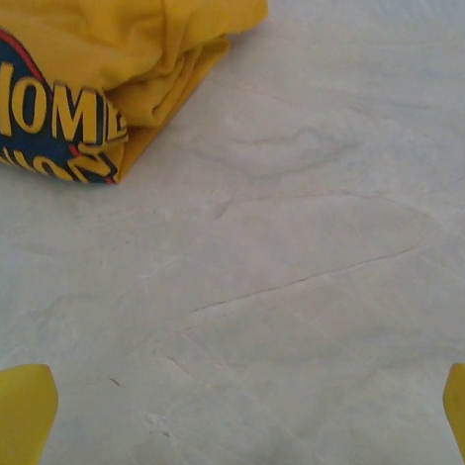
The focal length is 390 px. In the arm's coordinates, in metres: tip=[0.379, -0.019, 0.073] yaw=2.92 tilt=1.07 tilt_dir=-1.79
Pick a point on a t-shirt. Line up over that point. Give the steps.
T-shirt: pixel (164, 50)
Spot straight below the gripper: (250, 426)
Offset right in the picture ≈ -0.043 m
Offset up in the picture ≈ 0.173 m
Picture right, in the arm's axes = (cos(yaw), sin(yaw)) = (cos(2.92), sin(2.92)) = (-0.976, 0.220)
Picture up, in the arm's axes = (-sin(yaw), cos(yaw)) = (-0.220, -0.976)
Move = offset right * picture right + offset up * picture up = -0.043 * (-0.976, 0.220) + 0.173 * (-0.220, -0.976) = (0.004, -0.178) m
Target = tip + move = (0.379, -0.019) + (0.004, -0.178) = (0.383, -0.197) m
Distance to move = sqrt(0.004^2 + (-0.178)^2) = 0.178 m
Lined up to begin with (within 0.02 m)? 0.178 >= 0.02, so no
